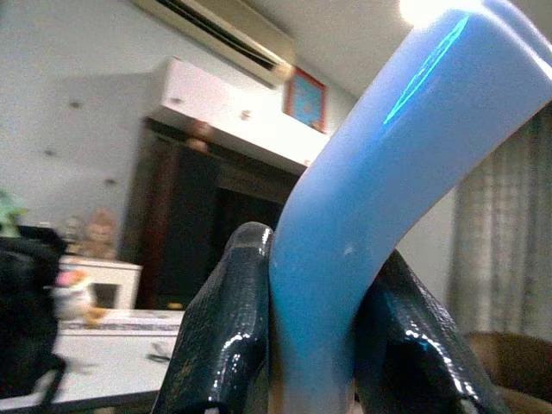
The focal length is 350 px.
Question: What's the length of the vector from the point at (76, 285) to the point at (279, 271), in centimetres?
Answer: About 69.6 centimetres, straight-line.

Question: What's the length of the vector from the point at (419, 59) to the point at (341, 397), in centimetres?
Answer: About 6.8 centimetres, straight-line.

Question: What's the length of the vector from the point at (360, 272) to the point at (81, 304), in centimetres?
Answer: About 71.4 centimetres, straight-line.

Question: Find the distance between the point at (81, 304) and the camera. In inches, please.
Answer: About 25.4 inches from the camera.

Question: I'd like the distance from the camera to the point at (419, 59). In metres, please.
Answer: I'd estimate 0.063 metres.

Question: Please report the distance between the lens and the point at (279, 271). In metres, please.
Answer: That's 0.067 metres.

